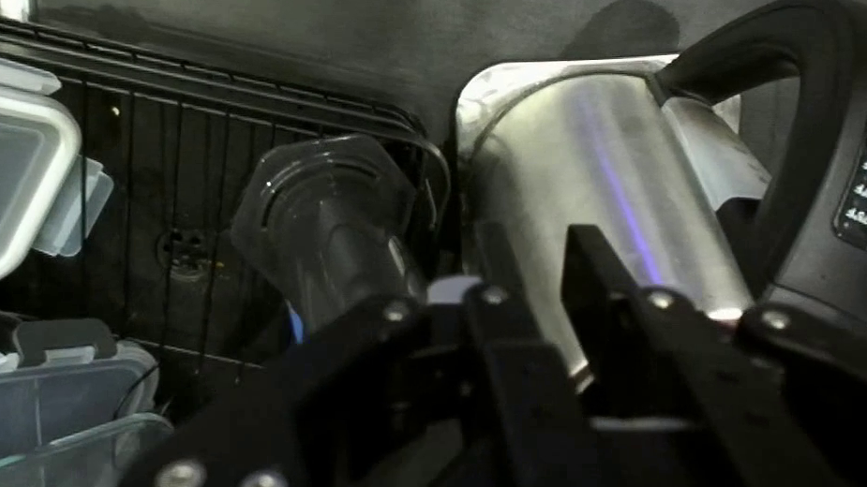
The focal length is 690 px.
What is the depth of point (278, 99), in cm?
37.8
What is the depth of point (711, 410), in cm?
8.7
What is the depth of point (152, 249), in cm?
45.1
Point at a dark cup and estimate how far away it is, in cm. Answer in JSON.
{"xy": [333, 210], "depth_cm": 34.2}
